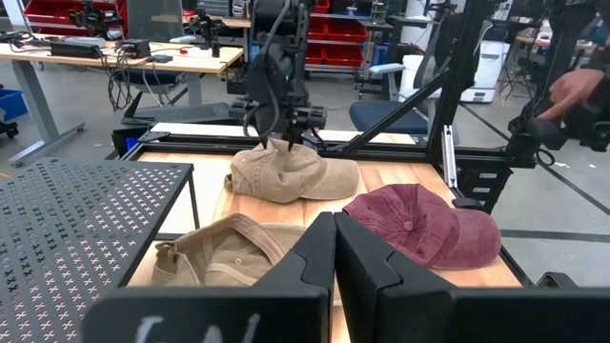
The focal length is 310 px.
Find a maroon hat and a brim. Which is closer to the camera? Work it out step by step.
Maroon hat: pixel (445, 237), depth ≈ 47.3 cm
Brim: pixel (335, 187), depth ≈ 64.7 cm
Depths: 47.3 < 64.7
Answer: maroon hat
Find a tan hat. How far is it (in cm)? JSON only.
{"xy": [225, 253], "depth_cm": 45.7}
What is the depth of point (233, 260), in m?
0.45
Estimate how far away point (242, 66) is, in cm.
242.2
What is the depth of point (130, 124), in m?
1.32
